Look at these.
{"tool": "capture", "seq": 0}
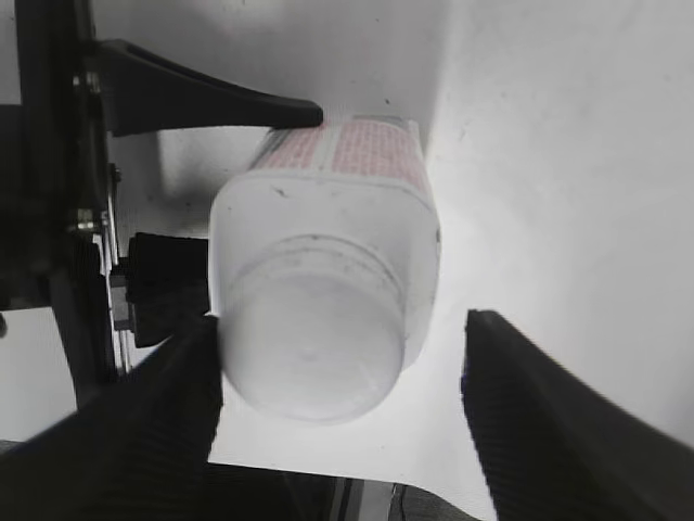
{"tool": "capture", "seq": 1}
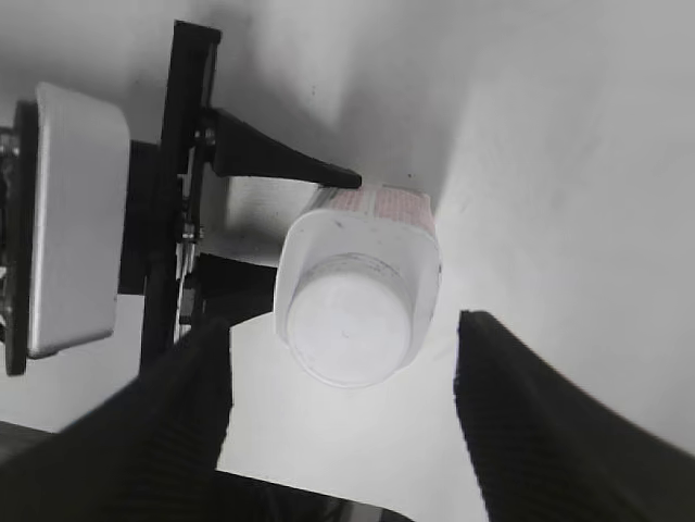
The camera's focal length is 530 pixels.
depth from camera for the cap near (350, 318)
approximately 16.1cm
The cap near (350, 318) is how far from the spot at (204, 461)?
approximately 6.7cm
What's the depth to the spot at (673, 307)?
approximately 27.1cm
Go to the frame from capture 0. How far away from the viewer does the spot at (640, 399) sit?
approximately 25.5cm
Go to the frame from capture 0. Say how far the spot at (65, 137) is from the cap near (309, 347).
approximately 10.4cm
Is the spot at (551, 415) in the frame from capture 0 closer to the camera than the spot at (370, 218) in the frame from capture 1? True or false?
true
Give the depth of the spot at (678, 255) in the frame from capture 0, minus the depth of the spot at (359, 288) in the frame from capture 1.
6.2cm
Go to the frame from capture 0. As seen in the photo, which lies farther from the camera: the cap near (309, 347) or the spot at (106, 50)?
the spot at (106, 50)
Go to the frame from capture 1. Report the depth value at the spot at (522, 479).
approximately 8.3cm
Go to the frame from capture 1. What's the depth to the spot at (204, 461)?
approximately 10.2cm
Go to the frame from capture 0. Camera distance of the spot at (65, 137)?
approximately 15.6cm
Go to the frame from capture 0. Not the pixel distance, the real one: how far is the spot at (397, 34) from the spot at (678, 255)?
approximately 14.5cm
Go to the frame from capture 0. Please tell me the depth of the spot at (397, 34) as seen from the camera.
approximately 19.5cm
